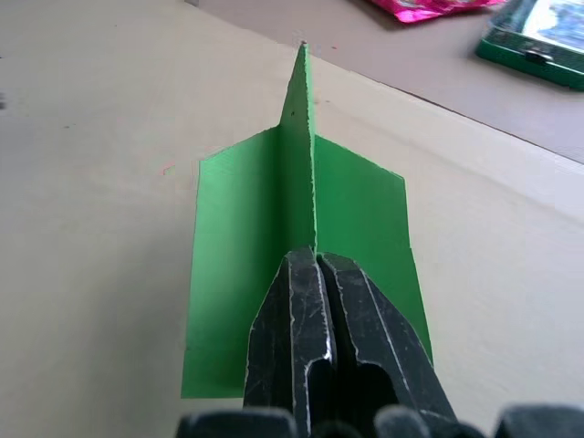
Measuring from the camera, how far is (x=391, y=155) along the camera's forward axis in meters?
0.219

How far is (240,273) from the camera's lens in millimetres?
117

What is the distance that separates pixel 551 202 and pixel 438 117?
8.7cm

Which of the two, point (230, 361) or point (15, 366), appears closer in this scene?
point (230, 361)

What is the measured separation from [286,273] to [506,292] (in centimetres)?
13.8

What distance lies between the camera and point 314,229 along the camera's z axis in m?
0.105

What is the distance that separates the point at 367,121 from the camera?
0.239 m

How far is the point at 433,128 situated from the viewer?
9.27 inches

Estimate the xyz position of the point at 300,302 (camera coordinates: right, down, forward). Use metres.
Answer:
(0.002, 0.016, 0.068)

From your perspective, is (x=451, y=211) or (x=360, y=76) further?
(x=360, y=76)

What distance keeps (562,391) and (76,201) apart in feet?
0.806

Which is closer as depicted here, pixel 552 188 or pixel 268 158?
pixel 268 158

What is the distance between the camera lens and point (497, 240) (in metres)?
0.184

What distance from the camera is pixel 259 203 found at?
132 millimetres

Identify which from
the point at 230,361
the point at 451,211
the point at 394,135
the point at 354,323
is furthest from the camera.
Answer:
the point at 394,135

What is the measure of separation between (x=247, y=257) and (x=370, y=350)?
0.068 metres

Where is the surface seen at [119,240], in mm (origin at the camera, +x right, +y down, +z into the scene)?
(-87, 12, 180)

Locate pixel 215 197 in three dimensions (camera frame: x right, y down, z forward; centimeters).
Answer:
(-2.7, -0.7, 12.8)

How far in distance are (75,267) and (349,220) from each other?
0.134 meters

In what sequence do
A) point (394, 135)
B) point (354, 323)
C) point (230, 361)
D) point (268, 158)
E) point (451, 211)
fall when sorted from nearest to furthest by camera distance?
point (354, 323) → point (230, 361) → point (268, 158) → point (451, 211) → point (394, 135)

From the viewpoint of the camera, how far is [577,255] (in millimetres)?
179

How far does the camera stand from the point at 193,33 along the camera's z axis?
1.003 ft

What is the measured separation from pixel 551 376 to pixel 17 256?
0.250 metres
